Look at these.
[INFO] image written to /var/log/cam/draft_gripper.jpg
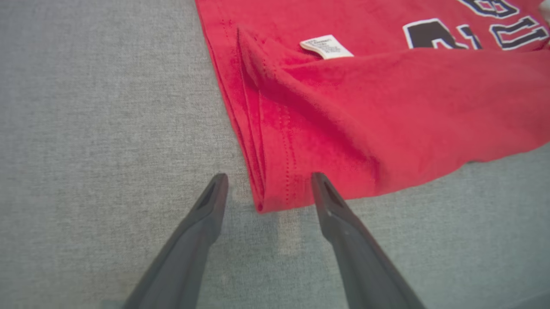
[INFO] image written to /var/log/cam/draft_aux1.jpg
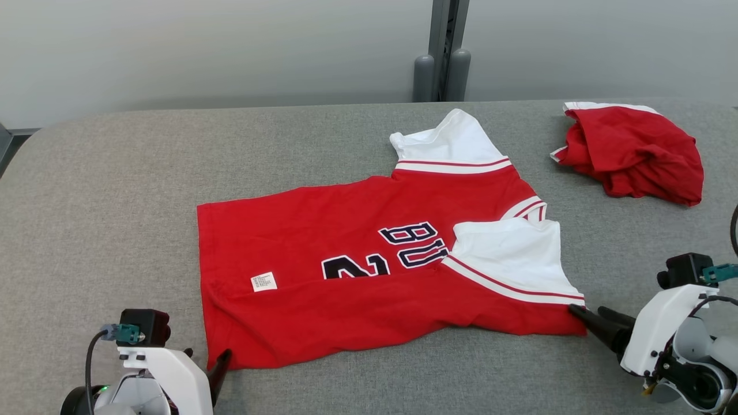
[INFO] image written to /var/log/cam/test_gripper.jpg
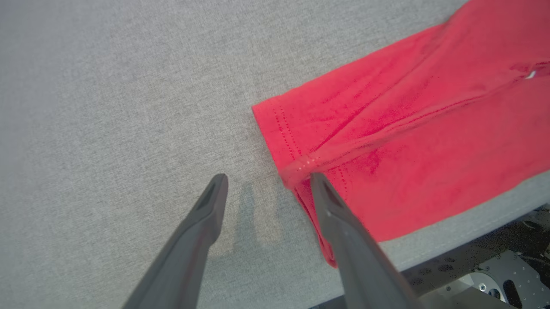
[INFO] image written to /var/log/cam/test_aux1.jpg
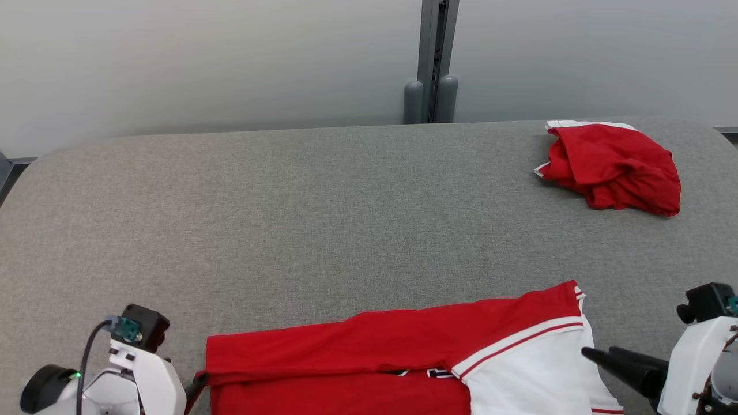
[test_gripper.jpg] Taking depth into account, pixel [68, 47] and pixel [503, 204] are 377 mm apart.
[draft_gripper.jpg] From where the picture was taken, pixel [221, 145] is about 124 mm away.
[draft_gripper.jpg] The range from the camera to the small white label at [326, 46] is 137 mm.
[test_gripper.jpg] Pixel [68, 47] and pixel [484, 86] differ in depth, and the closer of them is pixel [484, 86].
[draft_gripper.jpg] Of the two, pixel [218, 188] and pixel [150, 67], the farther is pixel [150, 67].
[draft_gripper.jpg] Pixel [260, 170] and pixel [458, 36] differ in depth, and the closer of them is pixel [260, 170].
